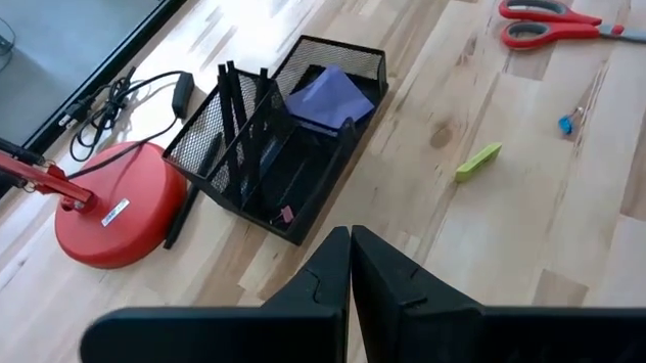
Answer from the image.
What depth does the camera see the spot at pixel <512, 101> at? 0.336 m
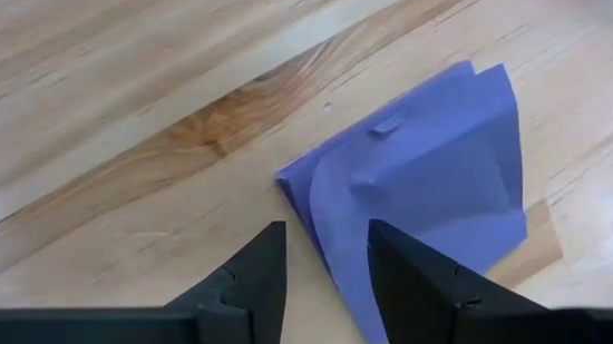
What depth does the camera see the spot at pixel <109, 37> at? 0.092 m
